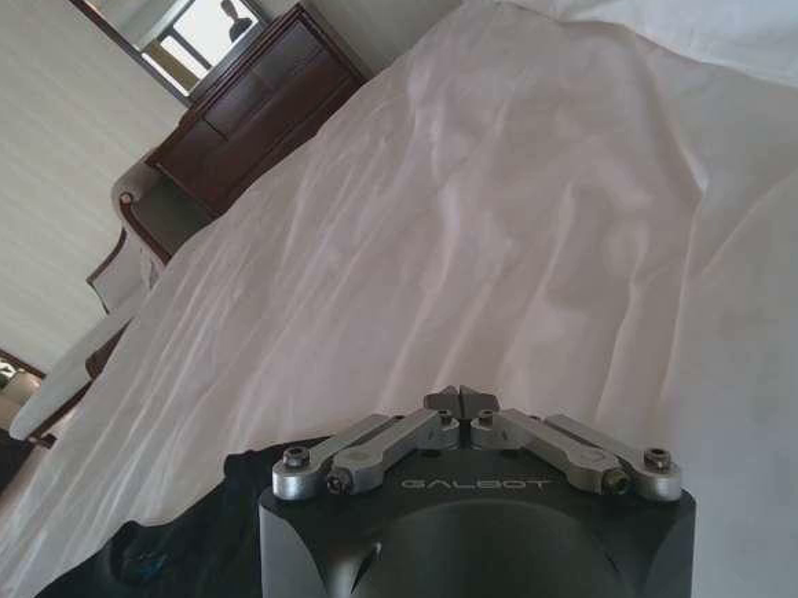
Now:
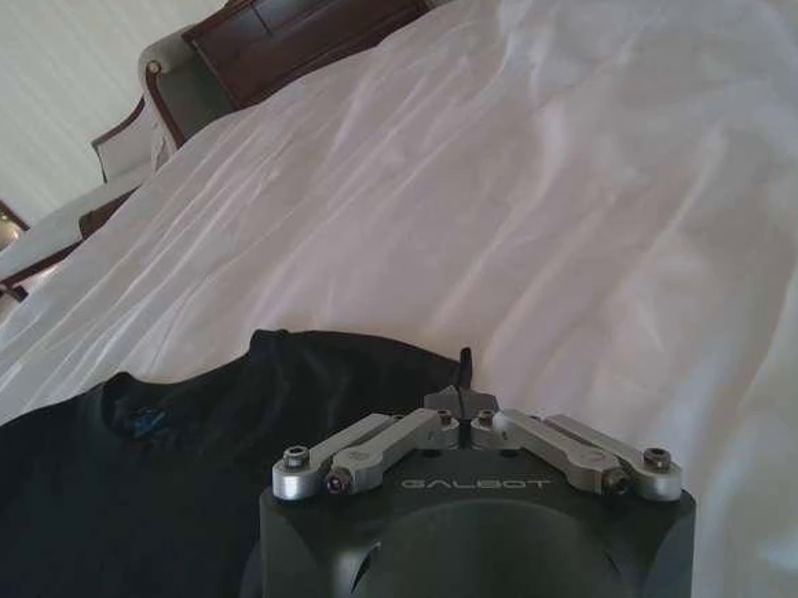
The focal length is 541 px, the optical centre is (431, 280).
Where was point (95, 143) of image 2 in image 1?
[90, 280]
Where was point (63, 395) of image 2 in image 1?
[85, 554]
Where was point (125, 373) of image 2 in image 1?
[132, 521]
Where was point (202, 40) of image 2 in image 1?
[166, 160]
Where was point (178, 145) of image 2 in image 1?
[163, 266]
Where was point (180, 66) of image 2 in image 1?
[151, 190]
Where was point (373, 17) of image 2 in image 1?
[316, 98]
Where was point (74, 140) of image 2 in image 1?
[70, 282]
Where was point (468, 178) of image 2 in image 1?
[389, 269]
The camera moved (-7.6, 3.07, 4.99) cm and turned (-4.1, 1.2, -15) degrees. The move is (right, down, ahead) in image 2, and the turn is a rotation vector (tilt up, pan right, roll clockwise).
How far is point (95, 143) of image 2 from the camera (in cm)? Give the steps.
Same point in image 1: (90, 280)
Lens distortion: small
Corrected for the turn = (90, 280) rotated by (4.1, -1.2, 15) degrees = (88, 150)
Disparity in x = 88 − 95 = -7 px, too small to triangulate
Estimated depth ≈ 343.3 cm
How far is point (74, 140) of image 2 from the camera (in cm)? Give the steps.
Same point in image 1: (70, 282)
Lens distortion: small
Corrected for the turn = (70, 282) rotated by (4.1, -1.2, 15) degrees = (68, 146)
Disparity in x = 68 − 74 = -6 px, too small to triangulate
Estimated depth ≈ 347.5 cm
